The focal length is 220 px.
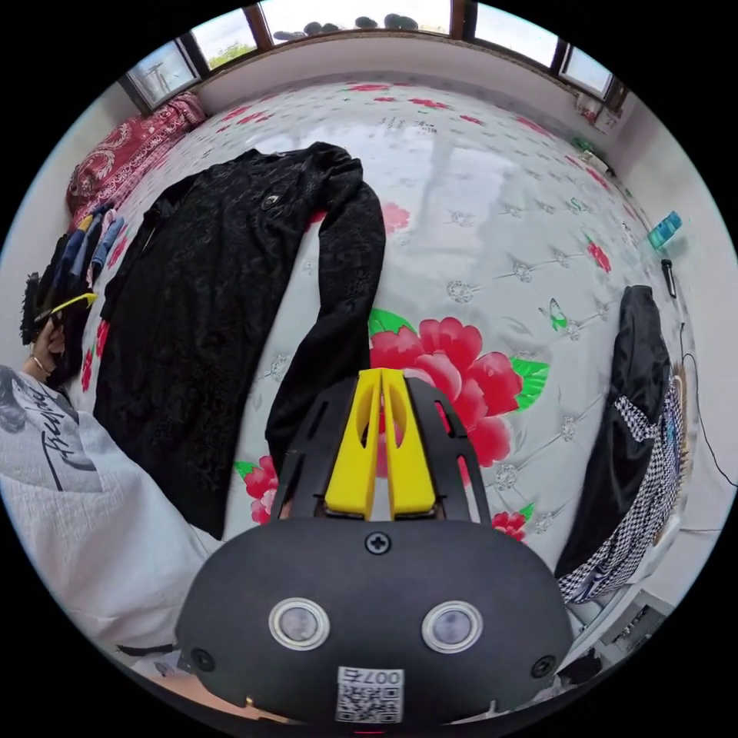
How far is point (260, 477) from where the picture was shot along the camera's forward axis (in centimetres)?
20.3

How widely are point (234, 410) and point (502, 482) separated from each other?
0.987 feet

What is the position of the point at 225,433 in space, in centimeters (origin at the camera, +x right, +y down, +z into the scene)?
(-16.3, 6.3, 20.6)

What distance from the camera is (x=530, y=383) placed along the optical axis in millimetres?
204

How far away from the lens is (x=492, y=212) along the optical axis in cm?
23.7

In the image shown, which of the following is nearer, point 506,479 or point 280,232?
point 506,479

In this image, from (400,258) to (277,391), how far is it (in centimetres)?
20.2

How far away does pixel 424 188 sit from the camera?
0.807 feet

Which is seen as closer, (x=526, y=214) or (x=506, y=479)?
(x=506, y=479)

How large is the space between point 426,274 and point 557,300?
7.44 inches

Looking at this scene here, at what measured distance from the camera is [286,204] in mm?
247

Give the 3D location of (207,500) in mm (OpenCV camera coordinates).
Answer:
(-199, 149, 192)

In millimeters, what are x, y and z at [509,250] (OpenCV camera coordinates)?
(185, -171, 227)

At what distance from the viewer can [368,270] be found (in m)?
0.219

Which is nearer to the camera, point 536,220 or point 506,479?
point 506,479

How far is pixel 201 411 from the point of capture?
0.211 m

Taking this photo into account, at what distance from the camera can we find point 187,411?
8.32 inches

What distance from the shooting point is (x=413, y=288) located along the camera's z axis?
0.224 m

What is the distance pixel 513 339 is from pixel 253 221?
38.6 cm

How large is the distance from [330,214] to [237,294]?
0.156 meters

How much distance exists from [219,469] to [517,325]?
0.382 meters
